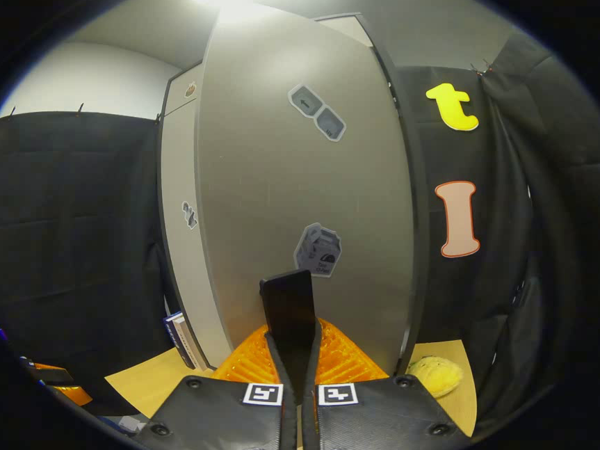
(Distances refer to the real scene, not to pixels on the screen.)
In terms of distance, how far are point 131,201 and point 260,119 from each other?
0.520 meters

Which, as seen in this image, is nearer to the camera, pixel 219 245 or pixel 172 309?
pixel 219 245

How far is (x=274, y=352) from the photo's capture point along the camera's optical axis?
0.329ft

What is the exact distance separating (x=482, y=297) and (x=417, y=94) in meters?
0.599

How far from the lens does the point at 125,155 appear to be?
1.427ft

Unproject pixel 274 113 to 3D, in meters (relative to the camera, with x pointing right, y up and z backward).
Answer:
(-0.018, 0.089, -0.138)

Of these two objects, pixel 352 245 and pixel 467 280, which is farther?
pixel 467 280

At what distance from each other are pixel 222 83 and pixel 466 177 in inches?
20.09

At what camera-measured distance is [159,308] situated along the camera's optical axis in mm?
493

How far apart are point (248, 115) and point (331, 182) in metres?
0.079

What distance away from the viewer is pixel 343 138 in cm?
14.0

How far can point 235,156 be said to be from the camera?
5.45 inches

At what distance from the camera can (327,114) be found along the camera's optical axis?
139 millimetres

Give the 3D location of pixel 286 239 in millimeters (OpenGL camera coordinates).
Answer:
(-9, -11, -147)

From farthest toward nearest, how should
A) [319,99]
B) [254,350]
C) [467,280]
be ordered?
[467,280]
[319,99]
[254,350]

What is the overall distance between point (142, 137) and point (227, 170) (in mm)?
541

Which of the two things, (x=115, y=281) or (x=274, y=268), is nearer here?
(x=274, y=268)

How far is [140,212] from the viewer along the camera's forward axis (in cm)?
47.1

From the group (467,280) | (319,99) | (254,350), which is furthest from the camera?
(467,280)

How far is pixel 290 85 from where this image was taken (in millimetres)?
137

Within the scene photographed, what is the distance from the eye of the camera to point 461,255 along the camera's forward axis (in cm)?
42.1

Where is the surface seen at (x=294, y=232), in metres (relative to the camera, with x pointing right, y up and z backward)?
(-0.004, -0.006, -0.147)

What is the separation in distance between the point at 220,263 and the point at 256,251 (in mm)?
26
